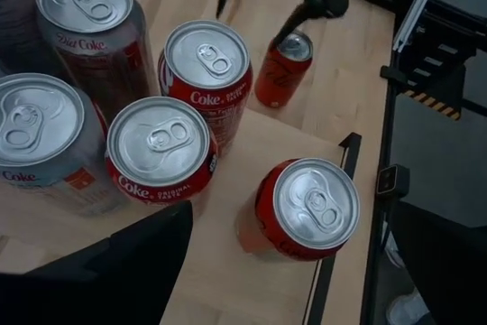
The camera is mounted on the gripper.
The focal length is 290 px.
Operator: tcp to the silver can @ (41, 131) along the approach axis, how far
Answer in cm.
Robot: around 5.0 cm
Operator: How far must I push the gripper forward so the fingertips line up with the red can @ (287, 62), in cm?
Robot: around 32.7 cm
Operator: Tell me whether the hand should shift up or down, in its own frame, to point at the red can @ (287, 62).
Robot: up
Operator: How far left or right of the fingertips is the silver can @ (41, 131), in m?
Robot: left: 0.128 m
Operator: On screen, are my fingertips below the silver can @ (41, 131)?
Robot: yes
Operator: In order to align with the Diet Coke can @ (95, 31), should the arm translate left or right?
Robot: left
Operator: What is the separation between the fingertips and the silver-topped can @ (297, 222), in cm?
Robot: around 5.7 cm
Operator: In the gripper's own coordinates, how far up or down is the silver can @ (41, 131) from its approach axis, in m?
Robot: up: 0.021 m
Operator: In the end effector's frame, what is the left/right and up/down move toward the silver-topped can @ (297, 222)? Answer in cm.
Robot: right: 0.6 cm / down: 3.1 cm
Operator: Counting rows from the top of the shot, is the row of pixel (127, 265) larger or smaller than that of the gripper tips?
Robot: larger
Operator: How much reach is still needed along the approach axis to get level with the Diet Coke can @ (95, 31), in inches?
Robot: around 3.8 in
